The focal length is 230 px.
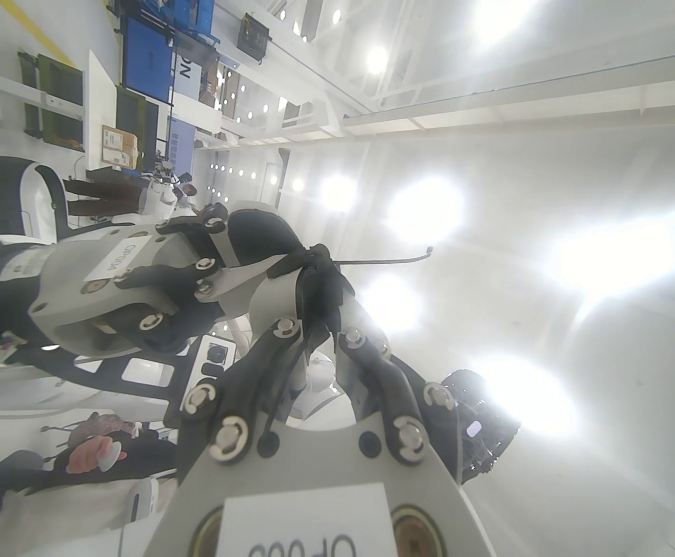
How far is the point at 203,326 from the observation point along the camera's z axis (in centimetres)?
14.1

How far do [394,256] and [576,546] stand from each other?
2.500 m

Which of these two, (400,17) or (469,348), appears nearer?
(469,348)

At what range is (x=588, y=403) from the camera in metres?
1.534

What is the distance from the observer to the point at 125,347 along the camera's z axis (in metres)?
0.133

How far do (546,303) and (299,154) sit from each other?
459.6 cm

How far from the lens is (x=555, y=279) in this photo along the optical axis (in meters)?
1.671

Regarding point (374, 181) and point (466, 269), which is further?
point (374, 181)

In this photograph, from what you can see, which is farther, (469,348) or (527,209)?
(469,348)

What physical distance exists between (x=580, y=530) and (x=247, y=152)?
25.658ft

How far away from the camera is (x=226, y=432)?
64mm

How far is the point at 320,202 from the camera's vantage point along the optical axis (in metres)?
4.172

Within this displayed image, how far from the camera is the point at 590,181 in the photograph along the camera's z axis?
160.9 cm

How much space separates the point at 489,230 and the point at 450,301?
2.401 feet

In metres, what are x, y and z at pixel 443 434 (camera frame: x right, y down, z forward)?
(0.036, 0.048, 0.072)

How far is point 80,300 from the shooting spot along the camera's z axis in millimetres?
111

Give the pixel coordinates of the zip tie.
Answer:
(384, 260)

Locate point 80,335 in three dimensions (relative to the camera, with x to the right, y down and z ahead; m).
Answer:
(-0.127, 0.030, 0.122)
